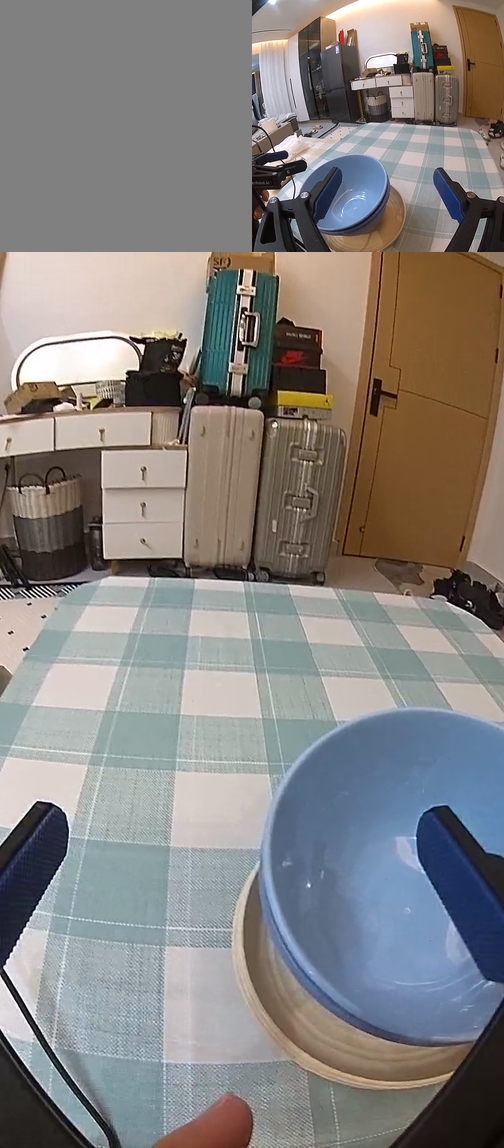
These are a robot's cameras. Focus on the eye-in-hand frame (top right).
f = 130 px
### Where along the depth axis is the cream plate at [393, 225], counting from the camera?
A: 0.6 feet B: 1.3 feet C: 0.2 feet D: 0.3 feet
A

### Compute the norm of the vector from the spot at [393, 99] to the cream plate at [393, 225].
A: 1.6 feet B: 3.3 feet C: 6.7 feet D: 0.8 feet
C

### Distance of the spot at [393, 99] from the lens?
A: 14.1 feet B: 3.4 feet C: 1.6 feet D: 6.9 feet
D

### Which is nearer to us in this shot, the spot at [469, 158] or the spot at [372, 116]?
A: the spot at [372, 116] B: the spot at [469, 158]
B

